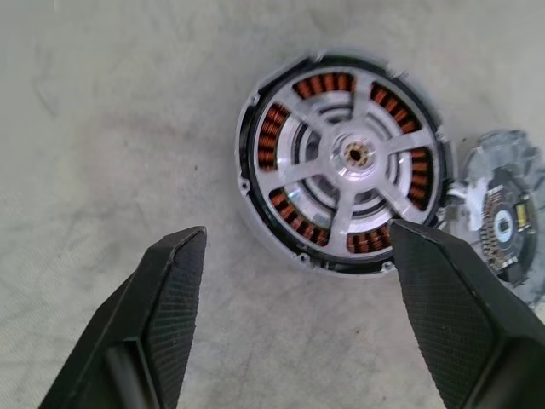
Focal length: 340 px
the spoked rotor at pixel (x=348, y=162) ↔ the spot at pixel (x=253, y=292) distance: 6.7 cm.
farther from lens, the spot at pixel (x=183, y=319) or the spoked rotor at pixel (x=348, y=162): The spoked rotor at pixel (x=348, y=162).
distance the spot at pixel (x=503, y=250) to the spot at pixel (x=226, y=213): 12.6 cm.
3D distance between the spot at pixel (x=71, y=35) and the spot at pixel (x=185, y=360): 13.4 cm.
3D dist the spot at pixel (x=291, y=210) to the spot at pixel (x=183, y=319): 6.9 cm.
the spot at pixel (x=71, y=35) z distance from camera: 13.6 cm.
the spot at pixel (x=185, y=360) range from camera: 8.1 cm.
